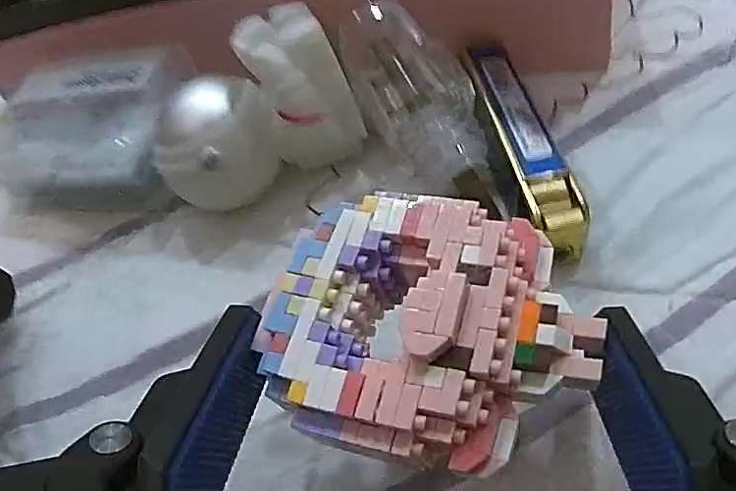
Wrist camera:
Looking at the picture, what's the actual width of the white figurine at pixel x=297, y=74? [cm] 2.3
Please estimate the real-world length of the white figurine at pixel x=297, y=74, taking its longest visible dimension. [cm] 5.2
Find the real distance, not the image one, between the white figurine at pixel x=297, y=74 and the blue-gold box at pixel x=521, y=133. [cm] 6.6
